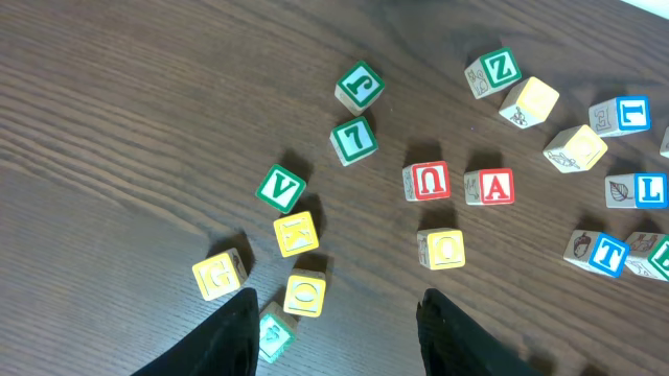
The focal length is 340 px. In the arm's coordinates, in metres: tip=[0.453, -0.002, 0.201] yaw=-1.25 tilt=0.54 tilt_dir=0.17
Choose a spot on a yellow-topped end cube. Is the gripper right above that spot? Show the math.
Yellow-topped end cube: pixel (305, 291)
Where the gripper would land: (314, 247)
Gap right in the image ~ -0.006 m
Gap up in the image ~ -0.035 m
Image right, in the arm's axes = (cos(yaw), sin(yaw)) = (cos(-1.25), sin(-1.25)) = (0.315, -0.949)
Image up, in the arm's axes = (-sin(yaw), cos(yaw)) = (0.949, 0.315)
Move = gap right * image right + gap up * image up = -0.006 * (0.315, -0.949) + (-0.035) * (0.949, 0.315) = (-0.035, -0.005) m
Goal = tip + move = (0.453, -0.002) + (-0.035, -0.005) = (0.418, -0.007) m
Length of the move = sqrt((-0.035)**2 + (-0.005)**2) = 0.035 m
Lined up (within 0.02 m)? 0.035 >= 0.02, so no
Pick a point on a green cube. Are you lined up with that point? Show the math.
Green cube: pixel (282, 187)
Where the gripper would land: (314, 247)
Gap right in the image ~ -0.026 m
Gap up in the image ~ 0.048 m
Image right, in the arm's axes = (cos(yaw), sin(yaw)) = (cos(-1.25), sin(-1.25)) = (0.315, -0.949)
Image up, in the arm's axes = (-sin(yaw), cos(yaw)) = (0.949, 0.315)
Move = gap right * image right + gap up * image up = -0.026 * (0.315, -0.949) + 0.048 * (0.949, 0.315) = (0.037, 0.040) m
Goal = tip + move = (0.453, -0.002) + (0.037, 0.040) = (0.490, 0.038) m
Length of the move = sqrt(0.037**2 + 0.040**2) = 0.054 m
Lined up (within 0.02 m)? 0.054 >= 0.02, so no
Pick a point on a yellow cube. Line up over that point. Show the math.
Yellow cube: pixel (294, 226)
Where the gripper would land: (314, 247)
Gap right in the image ~ -0.016 m
Gap up in the image ~ 0.017 m
Image right, in the arm's axes = (cos(yaw), sin(yaw)) = (cos(-1.25), sin(-1.25)) = (0.315, -0.949)
Image up, in the arm's axes = (-sin(yaw), cos(yaw)) = (0.949, 0.315)
Move = gap right * image right + gap up * image up = -0.016 * (0.315, -0.949) + 0.017 * (0.949, 0.315) = (0.011, 0.021) m
Goal = tip + move = (0.453, -0.002) + (0.011, 0.021) = (0.464, 0.019) m
Length of the move = sqrt(0.011**2 + 0.021**2) = 0.024 m
Already lined up (within 0.02 m)? 0.024 >= 0.02, so no
